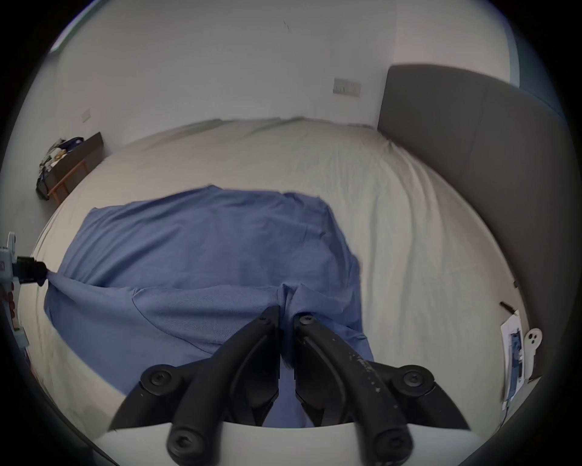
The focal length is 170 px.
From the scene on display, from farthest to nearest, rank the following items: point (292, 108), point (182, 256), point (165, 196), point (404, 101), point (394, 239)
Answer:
point (292, 108) > point (404, 101) > point (165, 196) > point (394, 239) > point (182, 256)

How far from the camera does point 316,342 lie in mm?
69

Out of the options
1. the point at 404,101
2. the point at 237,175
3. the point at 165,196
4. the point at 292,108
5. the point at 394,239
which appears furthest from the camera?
the point at 292,108

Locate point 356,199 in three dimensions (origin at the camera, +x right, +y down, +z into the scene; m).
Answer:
(0.134, -0.071, 0.333)

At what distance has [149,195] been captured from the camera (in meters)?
0.330

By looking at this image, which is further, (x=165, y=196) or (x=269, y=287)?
(x=165, y=196)

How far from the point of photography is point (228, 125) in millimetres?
789

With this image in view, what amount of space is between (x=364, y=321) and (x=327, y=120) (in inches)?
44.71

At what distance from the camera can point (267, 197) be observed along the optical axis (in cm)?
29.1

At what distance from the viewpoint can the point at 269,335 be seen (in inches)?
2.99

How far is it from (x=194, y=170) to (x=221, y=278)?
0.357 meters

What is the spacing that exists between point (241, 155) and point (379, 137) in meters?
0.765

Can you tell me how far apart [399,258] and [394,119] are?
3.059ft

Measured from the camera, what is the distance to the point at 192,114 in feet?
2.703

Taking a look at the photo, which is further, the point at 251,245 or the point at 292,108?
the point at 292,108

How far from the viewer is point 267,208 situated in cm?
27.2

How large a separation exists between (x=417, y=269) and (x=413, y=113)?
0.828 meters

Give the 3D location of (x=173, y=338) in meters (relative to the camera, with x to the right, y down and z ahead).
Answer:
(-0.127, 0.113, 0.134)

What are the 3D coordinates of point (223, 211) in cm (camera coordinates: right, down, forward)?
(-11.0, -3.6, 26.6)

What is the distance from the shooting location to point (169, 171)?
409mm

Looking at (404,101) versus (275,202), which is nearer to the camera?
(275,202)

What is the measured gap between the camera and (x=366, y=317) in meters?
0.175

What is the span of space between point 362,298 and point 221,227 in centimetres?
22.1
